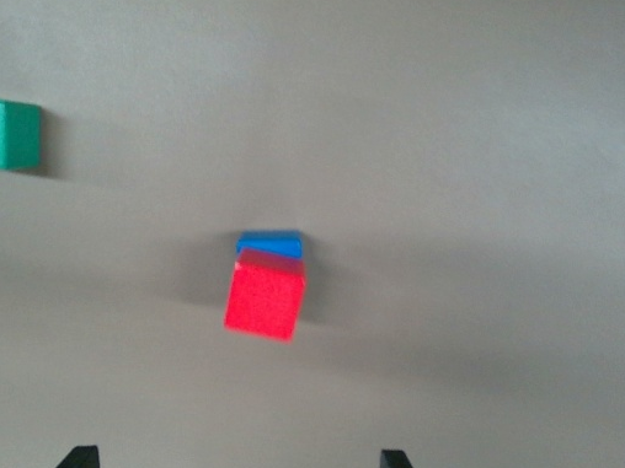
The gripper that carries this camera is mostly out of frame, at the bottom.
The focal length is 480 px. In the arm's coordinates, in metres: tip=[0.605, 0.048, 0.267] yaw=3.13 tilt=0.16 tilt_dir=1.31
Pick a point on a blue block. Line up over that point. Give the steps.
Blue block: pixel (274, 242)
Spot straight below the gripper: (268, 307)
Gap right in the picture ≈ 0.004 m
Gap up in the picture ≈ 0.036 m
Picture right, in the arm's axes = (cos(yaw), sin(yaw)) = (cos(3.13), sin(3.13)) = (-1.000, 0.012)
Picture up, in the arm's axes = (-sin(yaw), cos(yaw)) = (-0.012, -1.000)
Move = gap right * picture right + gap up * picture up = 0.004 * (-1.000, 0.012) + 0.036 * (-0.012, -1.000) = (-0.004, -0.036) m
Target = tip + move = (0.605, 0.048) + (-0.004, -0.036) = (0.601, 0.012) m
Distance to move = sqrt((-0.004)^2 + (-0.036)^2) = 0.036 m
Lined up before moving (within 0.02 m)? 0.036 >= 0.02, so no
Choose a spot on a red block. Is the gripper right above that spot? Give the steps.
Red block: pixel (268, 280)
Spot straight below the gripper: (268, 307)
Gap right in the picture ≈ 0.001 m
Gap up in the picture ≈ 0.019 m
Picture right, in the arm's axes = (cos(yaw), sin(yaw)) = (cos(3.13), sin(3.13)) = (-1.000, 0.012)
Picture up, in the arm's axes = (-sin(yaw), cos(yaw)) = (-0.012, -1.000)
Move = gap right * picture right + gap up * picture up = 0.001 * (-1.000, 0.012) + 0.019 * (-0.012, -1.000) = (-0.001, -0.019) m
Target = tip + move = (0.605, 0.048) + (-0.001, -0.019) = (0.604, 0.029) m
Distance to move = sqrt((-0.001)^2 + (-0.019)^2) = 0.019 m
Lined up (within 0.02 m)? 0.019 < 0.02, so yes
